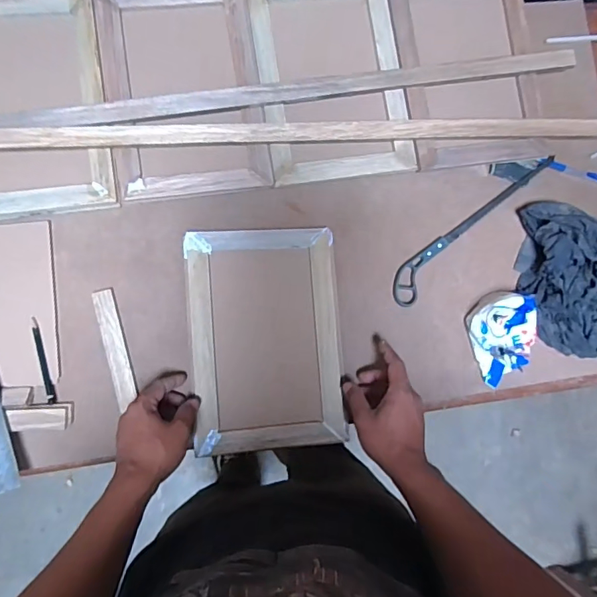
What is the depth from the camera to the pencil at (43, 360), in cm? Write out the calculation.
Edge pixels: (34, 317), (53, 403)
Real size across the line of sight ≈ 11.3 cm
Size in pixels = √((53 - 34)² + (403 - 317)²) = 88 px
Focal length ≈ 470 px
Distance = focal length · real size / size in pixels = 470 · 11.3 / 88 = 60.4 cm
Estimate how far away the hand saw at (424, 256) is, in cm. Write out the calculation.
Edge pixels: (547, 157), (400, 306)
Real size across the line of sight ≈ 30.7 cm
Size in pixels = √((547 - 400)² + (306 - 157)²) = 209 px
Distance = focal length · real size / size in pixels = 470 · 30.7 / 209 = 69.0 cm
